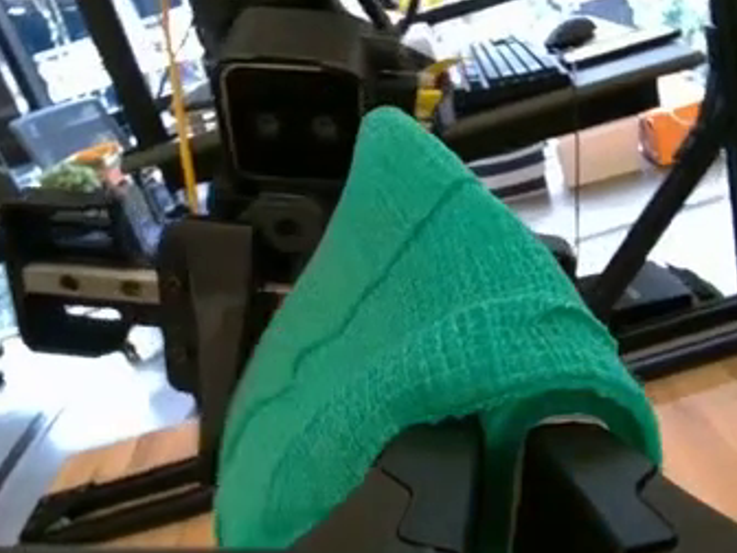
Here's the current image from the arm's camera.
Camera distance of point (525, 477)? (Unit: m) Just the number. 0.082
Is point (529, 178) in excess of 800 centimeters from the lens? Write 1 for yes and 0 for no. 0
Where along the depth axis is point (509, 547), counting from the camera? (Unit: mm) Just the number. 90
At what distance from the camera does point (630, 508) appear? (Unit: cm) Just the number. 6.3
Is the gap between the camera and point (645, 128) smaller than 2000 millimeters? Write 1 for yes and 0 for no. 0
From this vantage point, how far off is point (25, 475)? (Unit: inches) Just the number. 96.6
